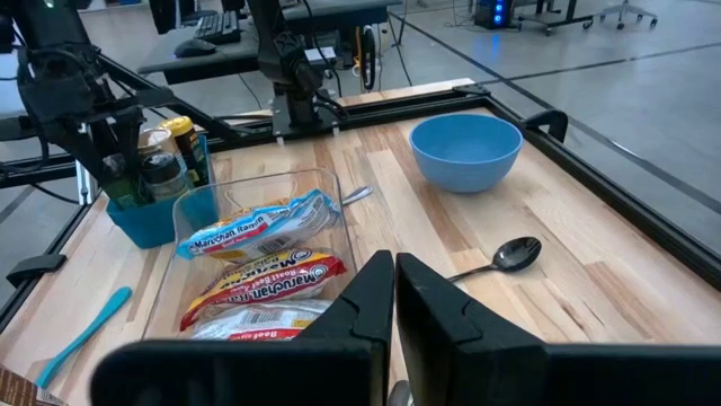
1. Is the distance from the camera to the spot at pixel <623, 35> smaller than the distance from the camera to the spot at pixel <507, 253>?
No
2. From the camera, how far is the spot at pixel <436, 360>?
The distance from the camera to the spot at pixel <436, 360> is 6.7 cm.
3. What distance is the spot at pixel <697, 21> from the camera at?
Along the camera's viewing axis, the spot at pixel <697, 21> is 403.5 cm out.
